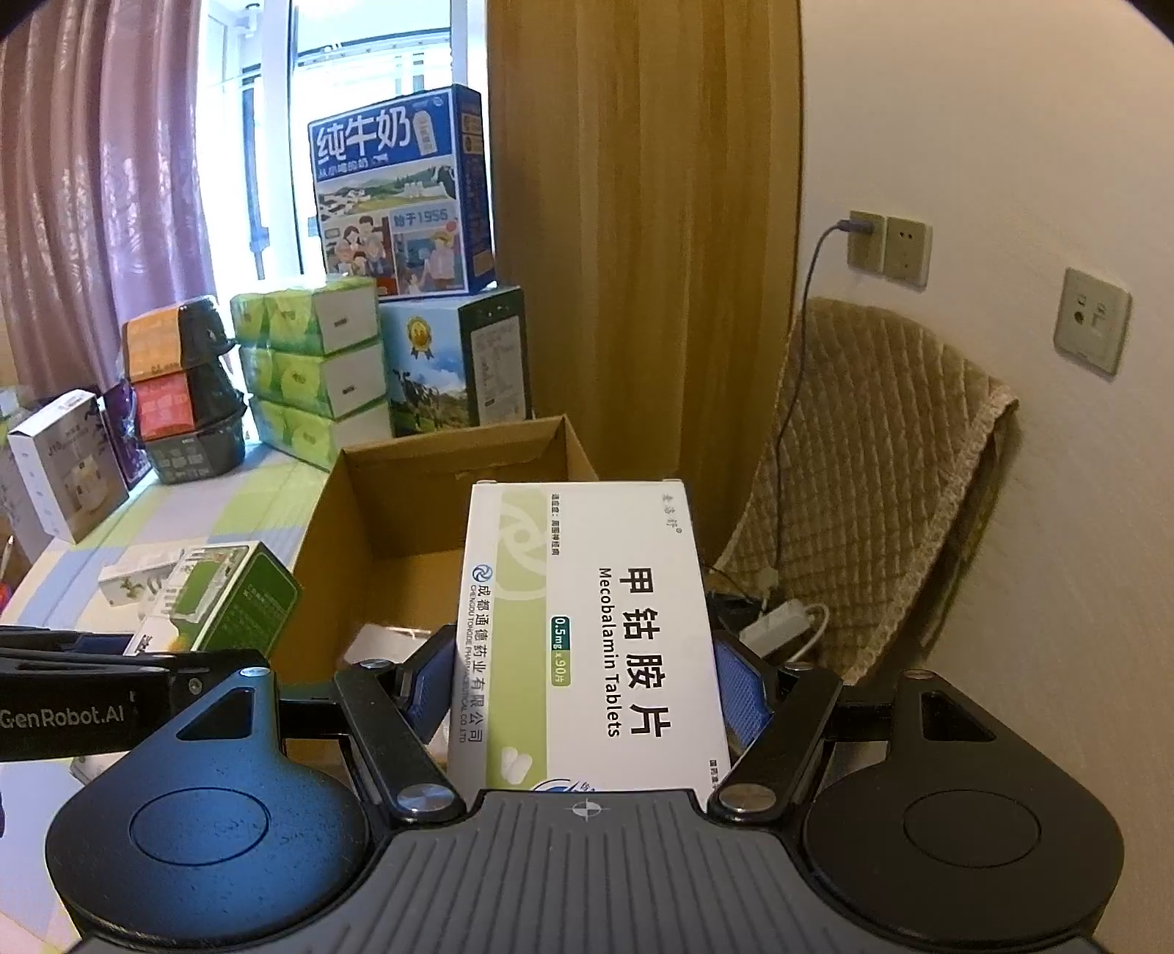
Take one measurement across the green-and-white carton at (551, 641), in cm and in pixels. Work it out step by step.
Physical span ≈ 6.3 cm
Edges: (457, 641), (711, 642)
Span in the image = √((711 - 457)² + (642 - 641)²) = 254 px
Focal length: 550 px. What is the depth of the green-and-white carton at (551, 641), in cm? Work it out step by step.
Distance = focal length × physical span / span in the image = 550 × 6.3 / 254 = 13.6 cm
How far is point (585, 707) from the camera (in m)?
0.121
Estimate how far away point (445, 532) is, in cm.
53.2
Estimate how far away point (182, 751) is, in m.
0.055
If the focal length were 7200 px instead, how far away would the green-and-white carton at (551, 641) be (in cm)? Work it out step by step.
Distance = focal length × physical span / span in the image = 7200 × 6.3 / 254 = 178.6 cm
